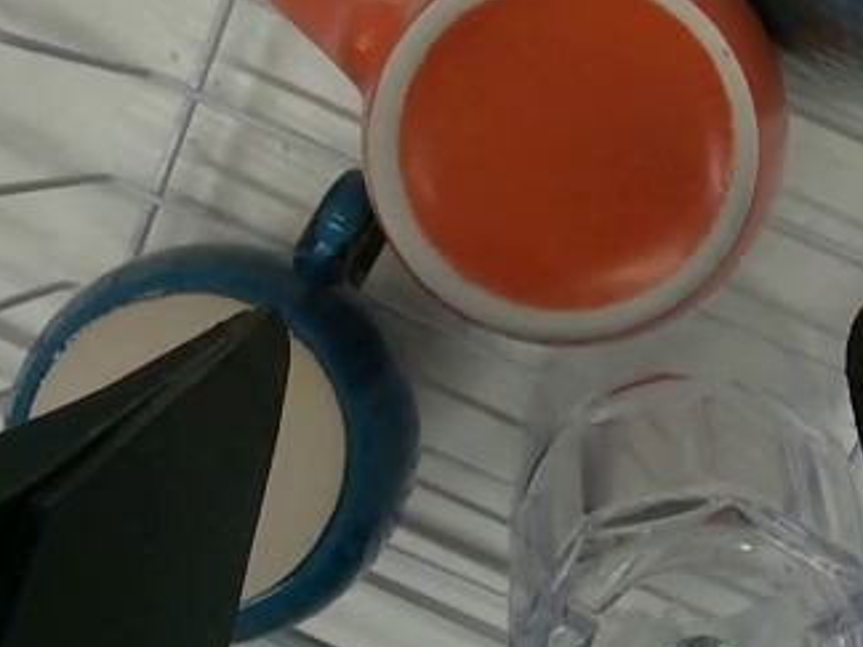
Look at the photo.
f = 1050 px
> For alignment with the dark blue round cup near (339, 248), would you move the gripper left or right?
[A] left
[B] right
A
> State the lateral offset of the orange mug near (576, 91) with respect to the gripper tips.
right 2 mm
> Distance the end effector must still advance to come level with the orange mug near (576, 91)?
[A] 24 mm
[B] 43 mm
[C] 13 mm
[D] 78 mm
A
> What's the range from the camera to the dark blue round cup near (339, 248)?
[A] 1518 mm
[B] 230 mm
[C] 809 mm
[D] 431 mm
B
